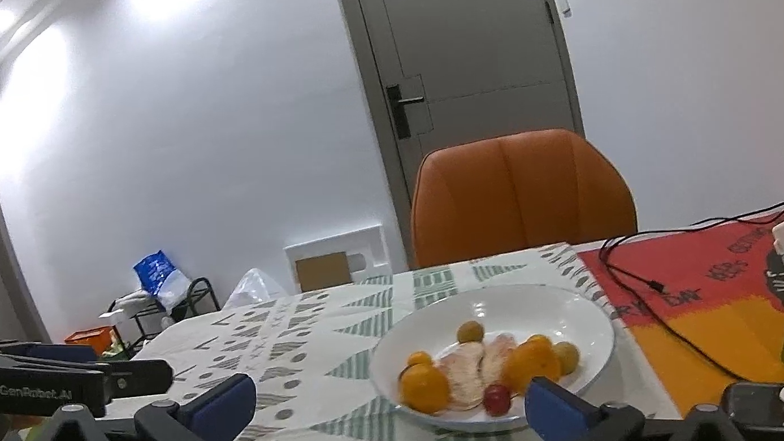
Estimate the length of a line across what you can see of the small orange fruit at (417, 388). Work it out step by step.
Actual span ≈ 3.7 cm
Edges: (399, 388), (449, 388)
Apparent span = 449 − 399 = 50 px
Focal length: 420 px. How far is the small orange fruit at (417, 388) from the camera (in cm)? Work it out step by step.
Distance = focal length × actual span ÷ apparent span = 420 × 3.7 ÷ 50 = 31.1 cm
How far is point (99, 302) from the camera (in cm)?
216.3
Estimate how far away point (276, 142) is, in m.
1.773
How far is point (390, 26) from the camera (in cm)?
155.3
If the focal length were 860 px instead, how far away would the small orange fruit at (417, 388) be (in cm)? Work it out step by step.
Distance = focal length × actual span ÷ apparent span = 860 × 3.7 ÷ 50 = 63.6 cm
